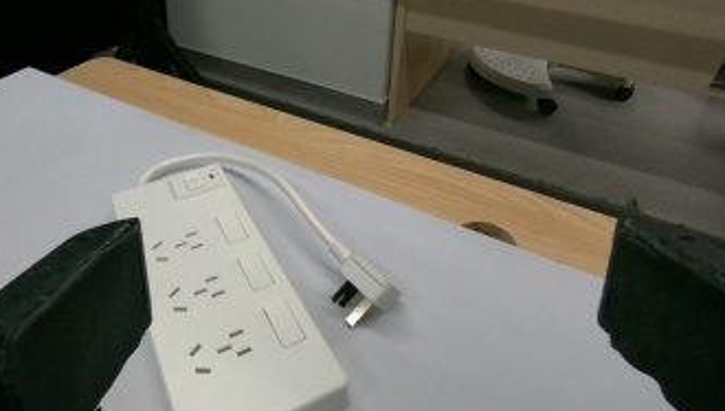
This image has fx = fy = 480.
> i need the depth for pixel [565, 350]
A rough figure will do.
12 inches
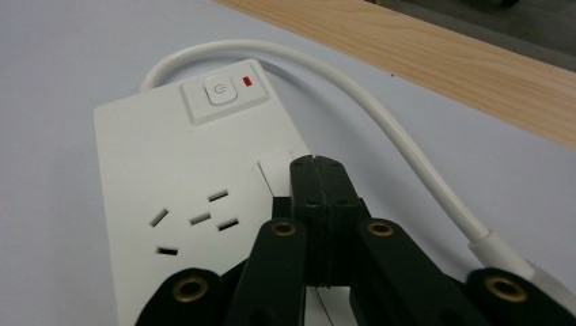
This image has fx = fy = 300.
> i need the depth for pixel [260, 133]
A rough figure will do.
5 inches
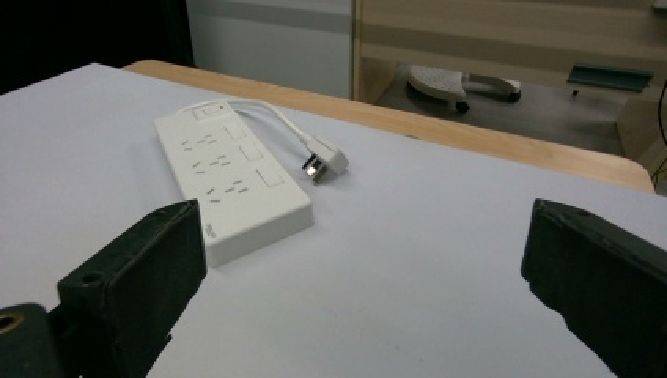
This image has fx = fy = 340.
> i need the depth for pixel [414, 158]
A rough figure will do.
14 inches
